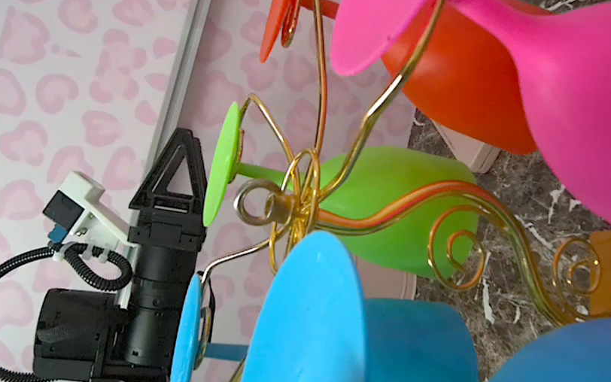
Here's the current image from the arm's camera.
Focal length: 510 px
> Range to pixel (x=25, y=224)?
Pixel (x=25, y=224) sits about 776 millimetres away.
> 400 millimetres: is pixel (x=165, y=131) farther than that from the camera?
Yes
> How far does the camera sit from pixel (x=122, y=293)?
Roughly 506 millimetres from the viewpoint.
